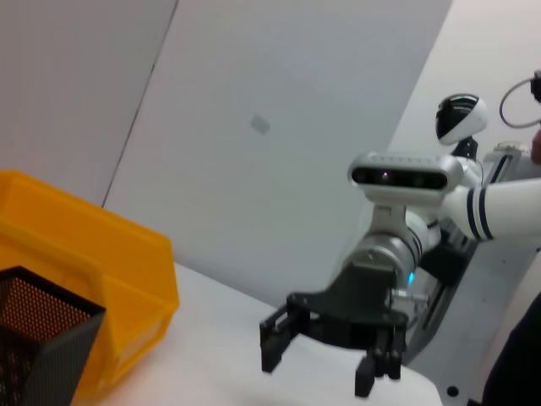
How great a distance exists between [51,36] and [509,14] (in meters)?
2.17

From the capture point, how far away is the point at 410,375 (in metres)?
0.75

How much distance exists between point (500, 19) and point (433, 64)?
327mm

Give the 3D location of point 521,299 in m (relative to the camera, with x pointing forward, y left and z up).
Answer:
(1.897, -0.936, -0.346)

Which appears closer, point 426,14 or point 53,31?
point 53,31

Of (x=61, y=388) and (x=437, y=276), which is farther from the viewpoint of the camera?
(x=437, y=276)

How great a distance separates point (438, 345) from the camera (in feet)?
6.37

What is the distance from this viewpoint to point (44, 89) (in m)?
0.61

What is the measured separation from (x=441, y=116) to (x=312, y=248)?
1.33 m

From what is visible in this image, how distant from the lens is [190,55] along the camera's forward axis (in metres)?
0.83

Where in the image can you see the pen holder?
(43, 337)

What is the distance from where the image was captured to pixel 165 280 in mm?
513

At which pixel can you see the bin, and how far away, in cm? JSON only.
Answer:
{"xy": [85, 271], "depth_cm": 38.4}

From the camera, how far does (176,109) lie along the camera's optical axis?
84.4 centimetres

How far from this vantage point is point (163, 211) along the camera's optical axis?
2.829 ft

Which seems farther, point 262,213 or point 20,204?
point 262,213

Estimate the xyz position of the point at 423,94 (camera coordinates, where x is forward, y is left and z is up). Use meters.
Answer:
(2.290, -0.700, 0.490)

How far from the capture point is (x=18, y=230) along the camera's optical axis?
0.39 m

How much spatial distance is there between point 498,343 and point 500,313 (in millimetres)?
119
